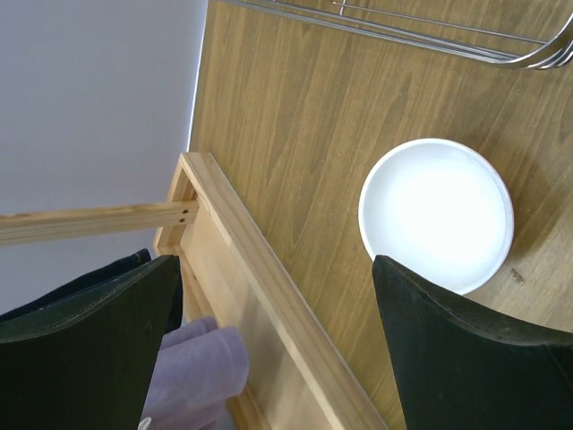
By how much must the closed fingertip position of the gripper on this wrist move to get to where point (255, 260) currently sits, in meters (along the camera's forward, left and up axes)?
(0.311, 0.037, -0.035)

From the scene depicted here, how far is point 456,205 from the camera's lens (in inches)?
11.12

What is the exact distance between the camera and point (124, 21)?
0.502m

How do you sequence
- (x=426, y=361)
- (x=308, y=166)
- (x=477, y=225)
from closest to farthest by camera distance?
(x=426, y=361)
(x=477, y=225)
(x=308, y=166)

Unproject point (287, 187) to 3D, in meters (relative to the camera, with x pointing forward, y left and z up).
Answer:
(0.450, 0.001, 0.040)

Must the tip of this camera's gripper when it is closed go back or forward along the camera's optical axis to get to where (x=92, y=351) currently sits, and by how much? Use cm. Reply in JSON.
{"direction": "back", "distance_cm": 6.2}

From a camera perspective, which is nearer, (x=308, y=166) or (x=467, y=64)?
(x=467, y=64)

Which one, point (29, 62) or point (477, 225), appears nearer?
point (477, 225)

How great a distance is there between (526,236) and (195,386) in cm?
30.9

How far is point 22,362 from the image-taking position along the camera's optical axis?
0.212 ft

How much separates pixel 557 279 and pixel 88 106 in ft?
1.990

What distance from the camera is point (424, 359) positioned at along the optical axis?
9.5 cm

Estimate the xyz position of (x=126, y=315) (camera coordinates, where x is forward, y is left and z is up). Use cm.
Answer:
(10.5, 4.9, -2.9)

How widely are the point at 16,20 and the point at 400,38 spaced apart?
0.464 m

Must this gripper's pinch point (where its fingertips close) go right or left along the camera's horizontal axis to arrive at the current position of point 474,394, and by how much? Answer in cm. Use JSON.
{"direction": "right", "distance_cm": 4.4}

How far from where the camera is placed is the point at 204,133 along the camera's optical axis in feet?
1.944

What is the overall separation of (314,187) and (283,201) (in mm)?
60

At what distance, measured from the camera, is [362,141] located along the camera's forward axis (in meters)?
0.357

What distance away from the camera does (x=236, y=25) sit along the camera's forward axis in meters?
0.493

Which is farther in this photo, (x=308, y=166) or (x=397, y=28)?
(x=308, y=166)

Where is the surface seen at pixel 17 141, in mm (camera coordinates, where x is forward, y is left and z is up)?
(492, 386, 111)

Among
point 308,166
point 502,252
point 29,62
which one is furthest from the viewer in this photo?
point 29,62

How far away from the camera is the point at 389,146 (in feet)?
1.100

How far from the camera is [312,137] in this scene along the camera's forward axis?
1.337 feet

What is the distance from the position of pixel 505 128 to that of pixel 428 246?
0.108 meters

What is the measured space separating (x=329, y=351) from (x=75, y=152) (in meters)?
0.481

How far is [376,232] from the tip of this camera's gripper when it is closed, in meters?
0.172
